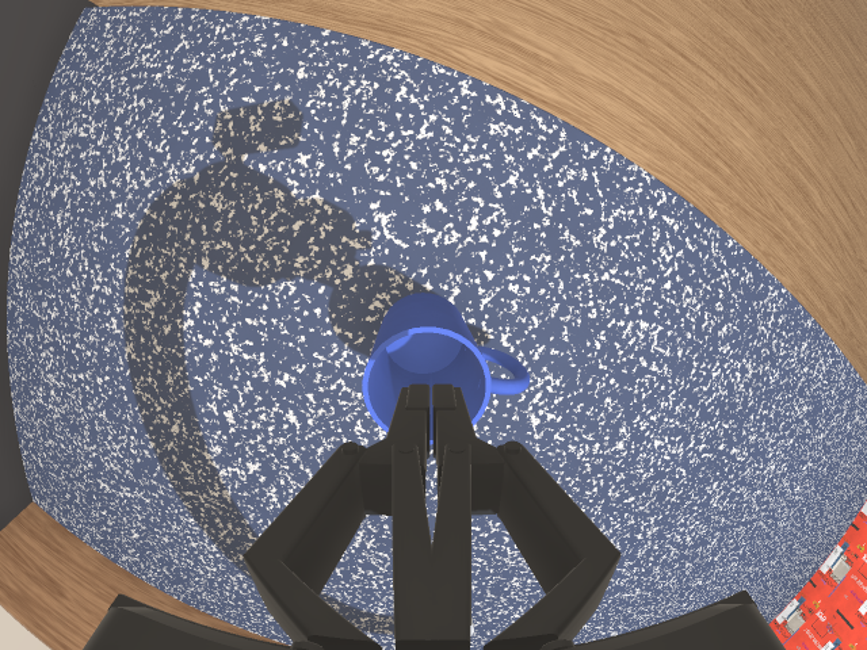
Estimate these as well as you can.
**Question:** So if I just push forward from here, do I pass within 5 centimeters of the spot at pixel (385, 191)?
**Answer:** No.

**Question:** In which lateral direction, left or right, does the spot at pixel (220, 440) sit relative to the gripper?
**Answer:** Left!

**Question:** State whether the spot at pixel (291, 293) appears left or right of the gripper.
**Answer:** That's left.

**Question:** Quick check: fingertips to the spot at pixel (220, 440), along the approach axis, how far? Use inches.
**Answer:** Around 6 inches forward.

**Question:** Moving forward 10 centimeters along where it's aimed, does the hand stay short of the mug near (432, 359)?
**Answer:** Yes.

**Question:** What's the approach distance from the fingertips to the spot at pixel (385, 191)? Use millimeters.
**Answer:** Still 168 millimeters.

